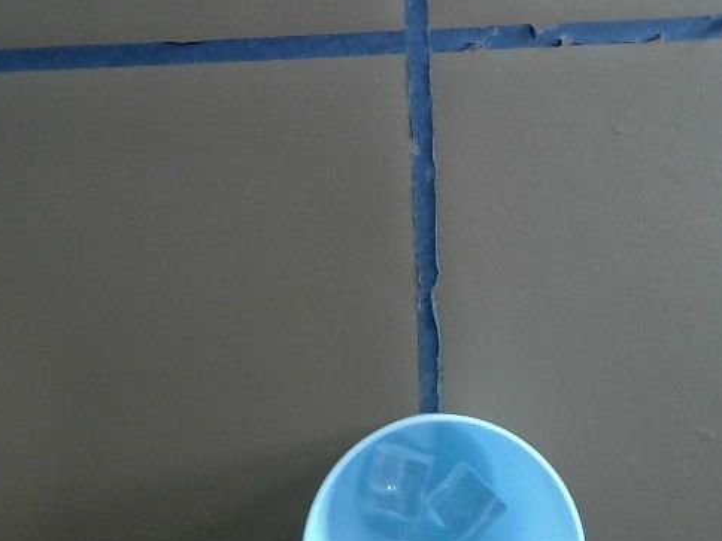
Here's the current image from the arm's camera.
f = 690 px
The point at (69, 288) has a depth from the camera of 28cm.
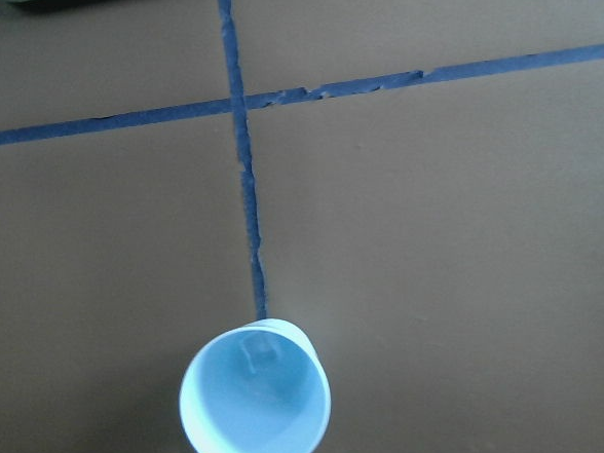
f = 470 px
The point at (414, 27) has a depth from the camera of 32cm.
